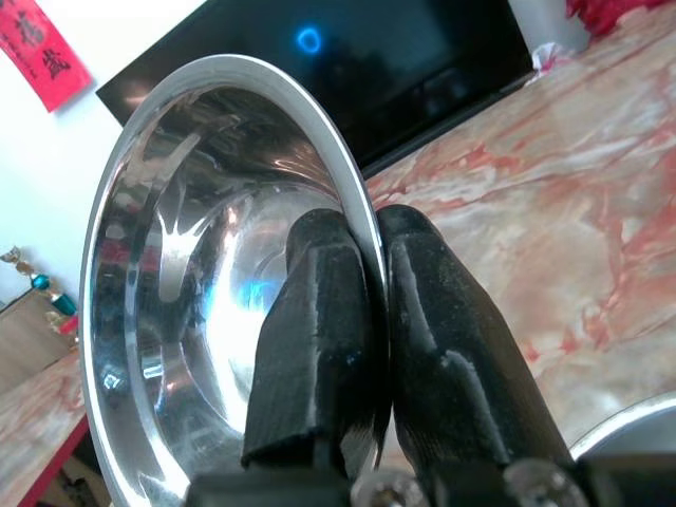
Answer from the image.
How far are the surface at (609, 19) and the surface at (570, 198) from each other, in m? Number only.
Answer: 0.927
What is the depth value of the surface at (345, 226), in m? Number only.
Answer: 0.083
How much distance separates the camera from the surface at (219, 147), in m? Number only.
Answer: 0.141
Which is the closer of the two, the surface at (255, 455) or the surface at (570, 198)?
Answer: surface at (255, 455)
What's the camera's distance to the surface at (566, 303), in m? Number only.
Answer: 0.292
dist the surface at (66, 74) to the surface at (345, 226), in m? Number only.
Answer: 1.462
